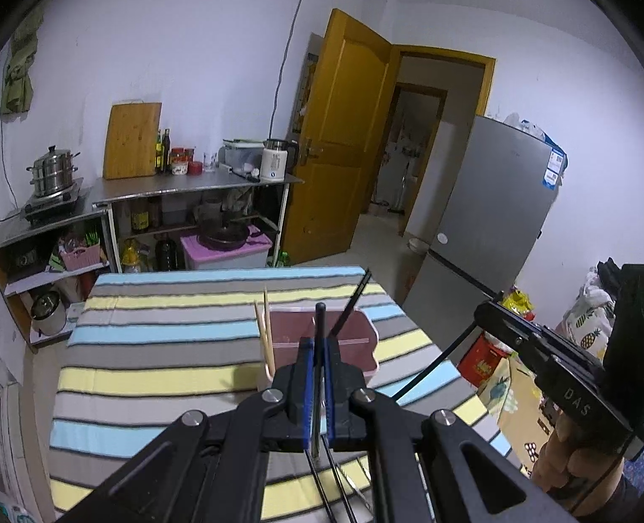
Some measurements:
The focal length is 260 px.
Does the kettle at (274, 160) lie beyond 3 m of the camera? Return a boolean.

False

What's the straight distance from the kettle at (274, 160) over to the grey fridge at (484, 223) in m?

1.13

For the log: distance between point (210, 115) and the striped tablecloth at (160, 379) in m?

1.56

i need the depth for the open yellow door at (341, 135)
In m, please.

1.68

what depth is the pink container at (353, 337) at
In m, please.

0.36

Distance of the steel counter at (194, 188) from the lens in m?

1.09

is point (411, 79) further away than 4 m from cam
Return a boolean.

False

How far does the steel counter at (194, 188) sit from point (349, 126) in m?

1.17

